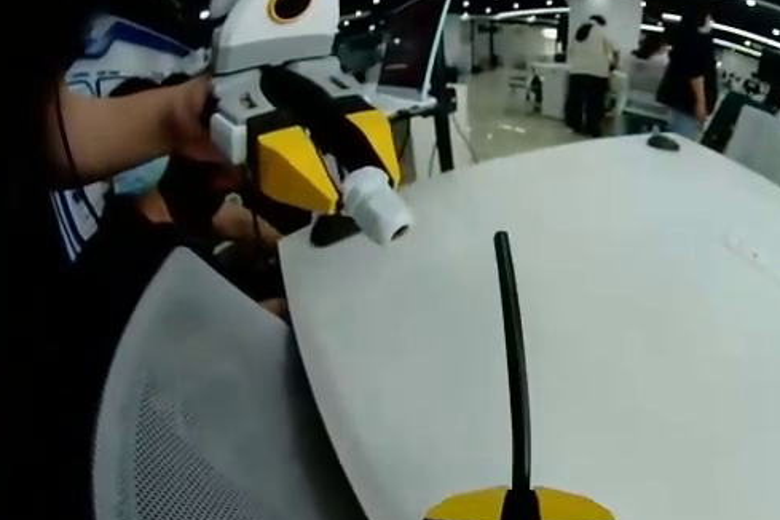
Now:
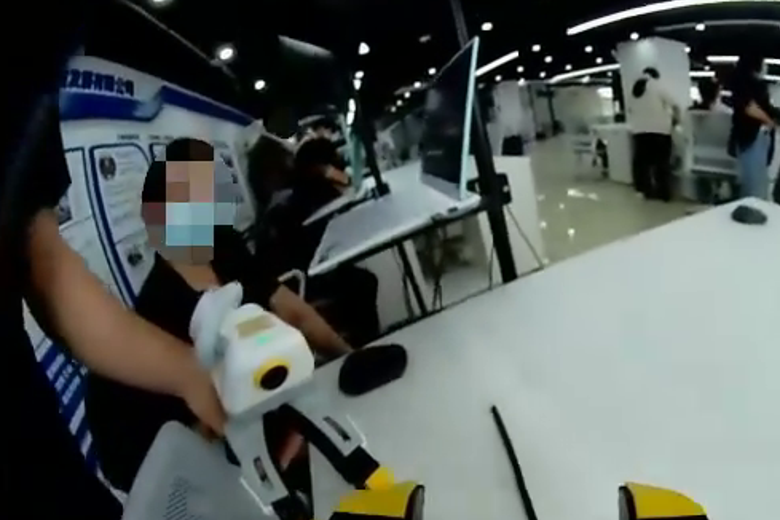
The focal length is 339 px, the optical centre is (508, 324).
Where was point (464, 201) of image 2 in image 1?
[425, 102]
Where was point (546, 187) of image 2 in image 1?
[475, 118]
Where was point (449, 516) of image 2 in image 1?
[416, 309]
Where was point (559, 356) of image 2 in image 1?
[494, 213]
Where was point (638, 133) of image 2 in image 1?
[576, 73]
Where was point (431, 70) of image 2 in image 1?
[375, 0]
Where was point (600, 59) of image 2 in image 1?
[550, 2]
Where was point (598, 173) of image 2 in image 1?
[531, 107]
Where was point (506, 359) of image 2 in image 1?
[453, 216]
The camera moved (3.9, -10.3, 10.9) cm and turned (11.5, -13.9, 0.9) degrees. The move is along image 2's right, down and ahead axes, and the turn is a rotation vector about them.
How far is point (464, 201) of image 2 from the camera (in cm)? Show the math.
Same point in image 1: (425, 102)
Lens distortion: too large to triangulate
Depth by eye ≈ 45.5 cm
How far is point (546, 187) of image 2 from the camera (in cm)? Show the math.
Same point in image 1: (475, 118)
Lens distortion: too large to triangulate
Depth by eye ≈ 413.9 cm
